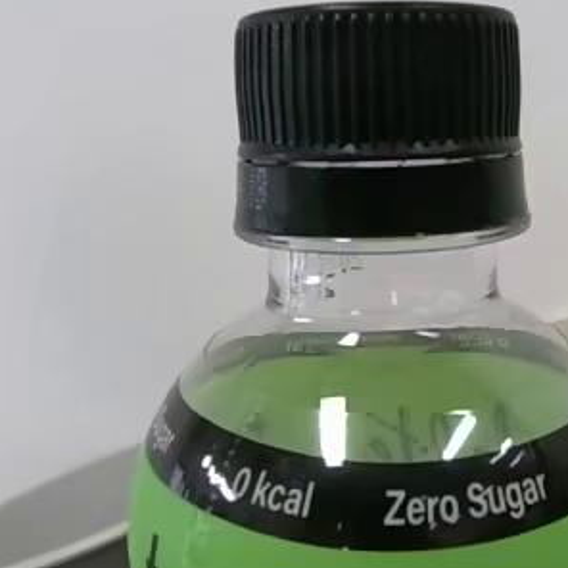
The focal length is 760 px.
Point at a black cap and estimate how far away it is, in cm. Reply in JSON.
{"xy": [377, 118], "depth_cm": 8.0}
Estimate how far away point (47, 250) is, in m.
0.463
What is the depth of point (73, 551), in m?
0.315
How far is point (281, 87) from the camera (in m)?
0.083
